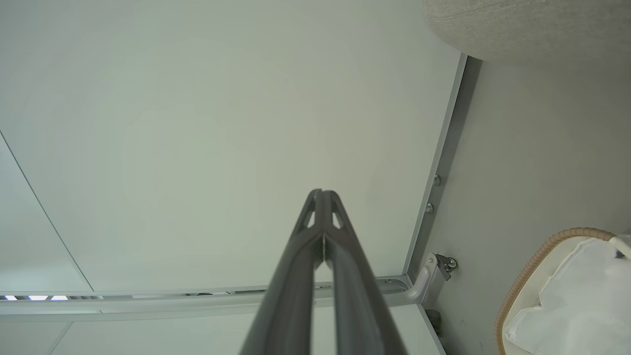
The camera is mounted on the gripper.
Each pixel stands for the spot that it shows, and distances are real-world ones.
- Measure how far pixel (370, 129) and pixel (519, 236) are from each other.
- 42.1 centimetres
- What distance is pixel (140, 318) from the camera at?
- 73.8 centimetres
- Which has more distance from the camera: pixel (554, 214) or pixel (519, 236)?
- pixel (519, 236)
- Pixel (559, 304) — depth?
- 34.9 centimetres
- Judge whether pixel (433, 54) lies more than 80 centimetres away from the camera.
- no
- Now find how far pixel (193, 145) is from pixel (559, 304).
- 80.2 centimetres
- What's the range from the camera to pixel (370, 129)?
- 65.7 centimetres
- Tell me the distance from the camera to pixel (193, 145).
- 63.3 centimetres
